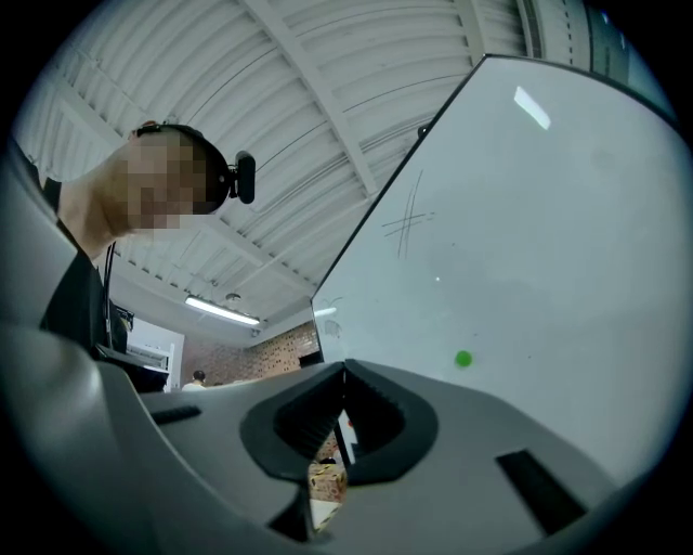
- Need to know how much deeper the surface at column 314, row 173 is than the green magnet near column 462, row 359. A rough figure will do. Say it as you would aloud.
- one hundred twenty-one centimetres
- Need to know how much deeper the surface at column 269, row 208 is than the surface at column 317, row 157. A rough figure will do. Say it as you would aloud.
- twenty-six centimetres
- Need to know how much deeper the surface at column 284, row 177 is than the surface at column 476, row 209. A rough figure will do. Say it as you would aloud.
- one hundred fourteen centimetres
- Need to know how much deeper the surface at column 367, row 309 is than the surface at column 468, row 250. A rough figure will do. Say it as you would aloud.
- twenty-two centimetres
